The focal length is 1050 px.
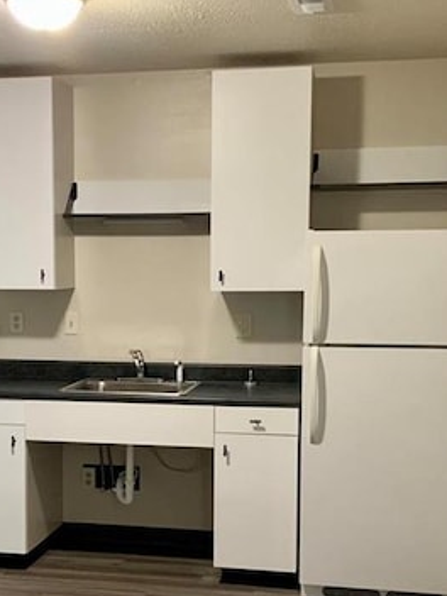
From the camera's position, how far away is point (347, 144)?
17.2 feet

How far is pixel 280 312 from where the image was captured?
5.31 metres

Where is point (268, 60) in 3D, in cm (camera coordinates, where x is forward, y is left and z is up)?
(510, -20, 111)

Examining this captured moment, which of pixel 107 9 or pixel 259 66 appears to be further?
pixel 259 66

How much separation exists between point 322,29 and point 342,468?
5.99 ft

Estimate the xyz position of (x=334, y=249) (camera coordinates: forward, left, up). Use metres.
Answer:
(4.55, -0.46, 0.20)

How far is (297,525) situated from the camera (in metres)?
4.66

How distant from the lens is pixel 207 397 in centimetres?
486

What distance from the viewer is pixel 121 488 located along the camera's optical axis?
17.5 feet

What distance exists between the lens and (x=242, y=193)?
4894 millimetres

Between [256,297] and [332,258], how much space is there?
83 cm

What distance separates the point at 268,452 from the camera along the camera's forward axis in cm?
470

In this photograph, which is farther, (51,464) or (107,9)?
(51,464)

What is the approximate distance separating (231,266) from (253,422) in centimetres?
74

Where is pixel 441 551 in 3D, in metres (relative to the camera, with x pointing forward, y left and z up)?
(4.48, -0.92, -1.08)

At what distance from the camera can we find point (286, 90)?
4.86 metres

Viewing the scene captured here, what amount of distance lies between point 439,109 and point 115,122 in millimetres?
1572

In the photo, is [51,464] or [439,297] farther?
[51,464]

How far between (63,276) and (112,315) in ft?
1.14

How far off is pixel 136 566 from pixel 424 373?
1.73m

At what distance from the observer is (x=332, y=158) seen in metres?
5.10
